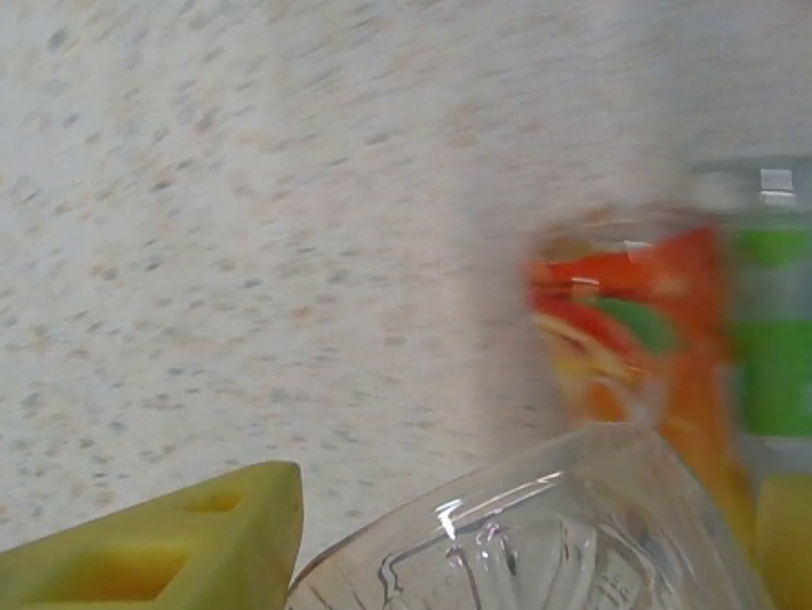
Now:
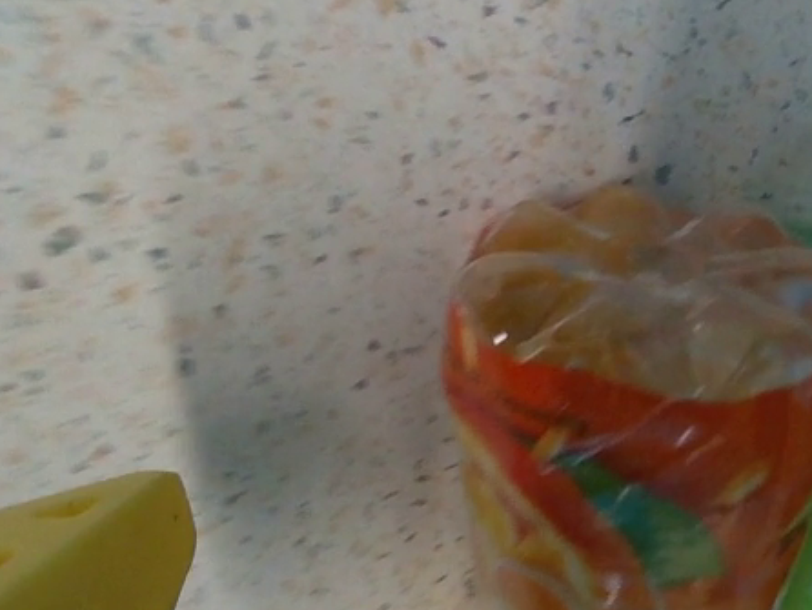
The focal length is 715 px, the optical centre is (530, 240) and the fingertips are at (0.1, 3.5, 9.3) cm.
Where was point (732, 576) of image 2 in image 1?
[686, 345]
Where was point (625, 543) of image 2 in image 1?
[629, 333]
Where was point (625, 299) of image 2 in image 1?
[597, 228]
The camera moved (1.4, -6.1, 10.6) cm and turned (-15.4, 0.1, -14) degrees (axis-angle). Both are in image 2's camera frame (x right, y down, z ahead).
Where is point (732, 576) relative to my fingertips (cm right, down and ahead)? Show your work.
Match in image 1: (686, 345)
Lens distortion: small
Corrected for the turn = (686, 345) rotated by (15.4, -0.1, 14) degrees = (677, 188)
Parallax in y = 188 - 576 = -388 px
Pixels from centre = 188 - 240 = -52 px
Depth = (focal length × move down - pixels from centre × move ahead) / parallax = (715 × (-6.1) - (-52) × 10.6) / (-388) = (-4361.5 - (-551.2)) / (-388) = -3810.3 / (-388) = 9.8 cm
Right of the camera = (x - centre x) × depth / focal length = (732 - 530) × 9.8 / 715 = 2.8 cm
Down from the camera = (y - centre y) × depth / focal length = (576 - 240) × 9.8 / 715 = 4.6 cm
Offset = (right, down, depth) - fingertips = (2.8, 4.6, 9.8) - (0.1, 3.5, 9.3) = (2.7, 1.1, 0.5) cm
Between the fingers? maybe
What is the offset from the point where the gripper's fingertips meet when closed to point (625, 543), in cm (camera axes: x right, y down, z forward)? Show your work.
Match in image 1: (629, 333)
Lens distortion: small
Corrected for the turn = (629, 333) rotated by (15.4, -0.1, 14) degrees = (626, 163)
Parallax in y = 163 - 543 = -380 px
Pixels from centre = 163 - 240 = -77 px
Depth = (focal length × move down - pixels from centre × move ahead) / parallax = (715 × (-6.1) - (-77) × 10.6) / (-380) = (-4361.5 - (-816.2)) / (-380) = -3545.3 / (-380) = 9.3 cm
Right of the camera = (x - centre x) × depth / focal length = (625 - 530) × 9.3 / 715 = 1.2 cm
Down from the camera = (y - centre y) × depth / focal length = (543 - 240) × 9.3 / 715 = 3.9 cm
Offset = (right, down, depth) - fingertips = (1.2, 3.9, 9.3) - (0.1, 3.5, 9.3) = (1.1, 0.4, 0.0) cm
Between the fingers? yes
